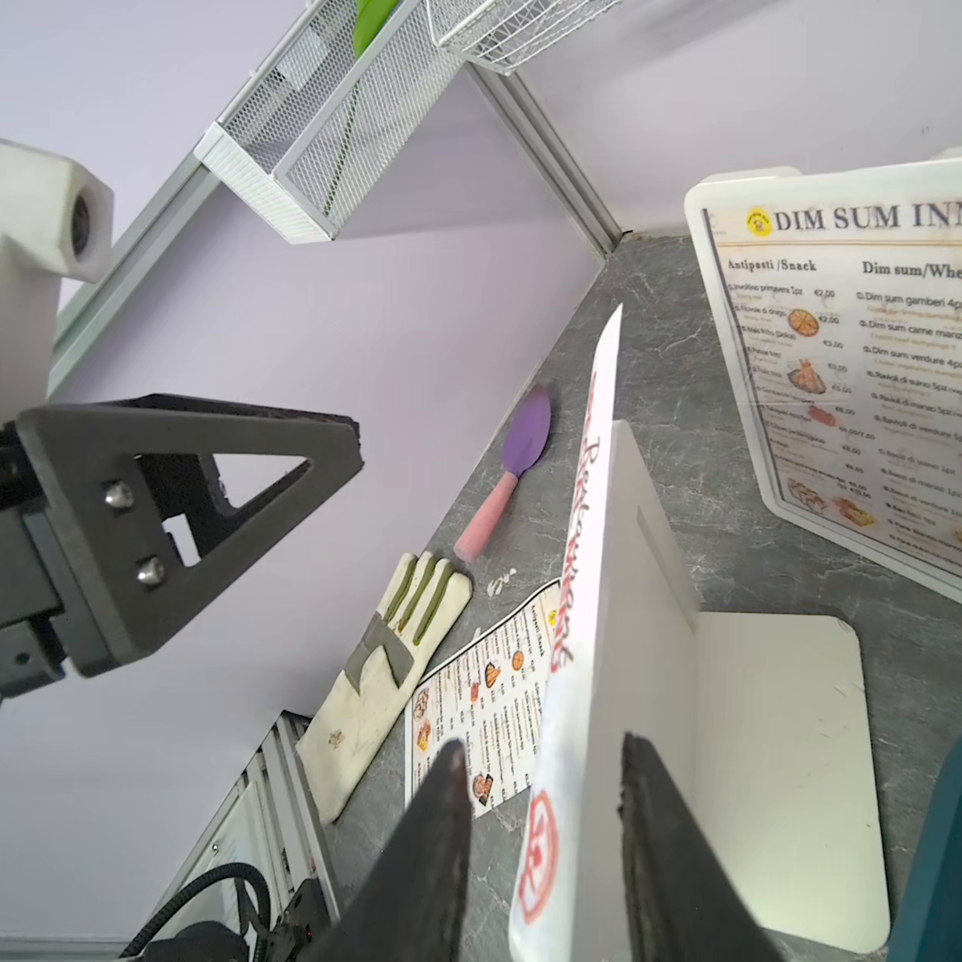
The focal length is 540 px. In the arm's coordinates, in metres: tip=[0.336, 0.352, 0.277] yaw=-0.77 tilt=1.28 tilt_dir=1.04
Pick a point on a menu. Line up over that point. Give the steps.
Menu: at (891, 298)
Where the gripper would land: (901, 908)
Gap right in the picture ≈ 0.100 m
Gap up in the picture ≈ 0.164 m
Picture right, in the arm's axes = (cos(yaw), sin(yaw)) = (cos(-0.77), sin(-0.77)) = (0.718, -0.696)
Picture up, in the arm's axes = (-sin(yaw), cos(yaw)) = (0.696, 0.718)
Move = gap right · picture right + gap up · picture up = 0.100 · (0.718, -0.696) + 0.164 · (0.696, 0.718) = (0.186, 0.048) m
New position = tip + move = (0.336, 0.352) + (0.186, 0.048) = (0.522, 0.400) m
Distance to move = √(0.186² + 0.048²) = 0.192 m
Lined up to begin with (within 0.02 m)? 0.192 ≥ 0.02, so no
